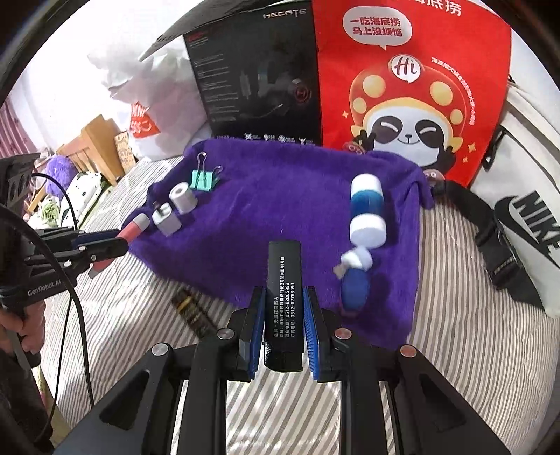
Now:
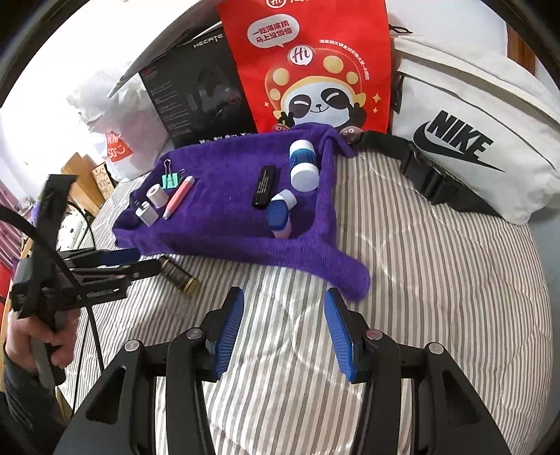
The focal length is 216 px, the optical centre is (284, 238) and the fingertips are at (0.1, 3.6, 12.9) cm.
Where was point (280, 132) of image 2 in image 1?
[353, 154]
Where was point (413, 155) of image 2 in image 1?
[497, 232]
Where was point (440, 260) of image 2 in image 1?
[489, 355]
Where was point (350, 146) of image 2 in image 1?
[432, 196]
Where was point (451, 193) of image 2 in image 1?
[518, 283]
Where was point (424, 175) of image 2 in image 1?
[502, 258]
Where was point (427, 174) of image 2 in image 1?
[506, 259]
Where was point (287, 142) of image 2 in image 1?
[360, 170]
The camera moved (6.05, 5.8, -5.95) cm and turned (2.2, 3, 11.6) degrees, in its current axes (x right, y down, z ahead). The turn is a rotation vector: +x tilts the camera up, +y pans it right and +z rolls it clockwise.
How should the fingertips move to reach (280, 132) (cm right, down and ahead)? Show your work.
In image 1: (353, 154)
Lens distortion: too large to triangulate
Depth ≈ 30.9 cm
Right of the camera ≈ -0.7 cm
Down from the camera ≈ -16.5 cm
Offset = (right, down, depth) - fingertips = (-0.7, -16.5, 30.9) - (0.1, 3.6, 12.9) = (-0.8, -20.1, 18.0) cm
Between the fingers? no
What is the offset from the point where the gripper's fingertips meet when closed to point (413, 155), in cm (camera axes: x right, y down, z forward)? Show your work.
In image 1: (497, 232)
Lens distortion: too large to triangulate
Depth ≈ 22.5 cm
Right of the camera ≈ 16.5 cm
Down from the camera ≈ -10.6 cm
Offset = (right, down, depth) - fingertips = (16.5, -10.6, 22.5) - (0.1, 3.6, 12.9) = (16.4, -14.2, 9.6) cm
Between the fingers? no
